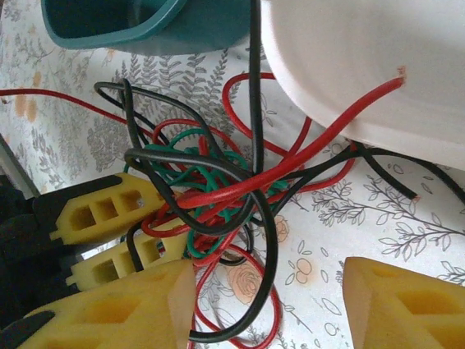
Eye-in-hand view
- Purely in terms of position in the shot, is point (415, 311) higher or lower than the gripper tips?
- In the shot, point (415, 311) appears lower than the gripper tips.
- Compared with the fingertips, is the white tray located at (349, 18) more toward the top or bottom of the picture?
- The white tray located at (349, 18) is nearer the top of the picture than the fingertips.
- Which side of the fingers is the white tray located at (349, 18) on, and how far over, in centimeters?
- Close to 3.7 cm to the right.
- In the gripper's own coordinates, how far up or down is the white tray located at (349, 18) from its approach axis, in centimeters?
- In the gripper frame, the vertical correction needed to align with the white tray located at (349, 18) is 6.5 cm up.
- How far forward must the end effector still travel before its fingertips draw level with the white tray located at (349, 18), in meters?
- The white tray located at (349, 18) is 0.085 m ahead.
